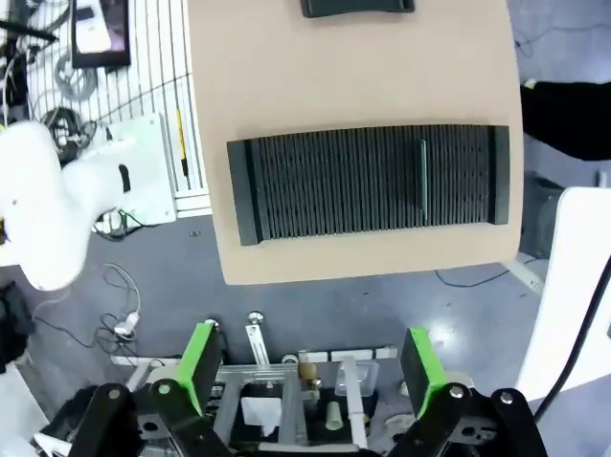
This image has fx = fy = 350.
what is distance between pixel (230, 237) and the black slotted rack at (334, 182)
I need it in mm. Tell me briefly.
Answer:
That's roughly 214 mm.
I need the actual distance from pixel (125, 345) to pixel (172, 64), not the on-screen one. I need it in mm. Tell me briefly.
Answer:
My estimate is 1722 mm.
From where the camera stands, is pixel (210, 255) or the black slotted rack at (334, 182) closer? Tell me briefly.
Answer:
The black slotted rack at (334, 182) is closest.
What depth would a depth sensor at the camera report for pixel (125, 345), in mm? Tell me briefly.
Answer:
It's roughly 1767 mm from the lens.
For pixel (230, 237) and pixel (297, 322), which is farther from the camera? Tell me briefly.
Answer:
Pixel (297, 322) lies farther out.
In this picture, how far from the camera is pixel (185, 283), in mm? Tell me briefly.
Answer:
That's 1645 mm.
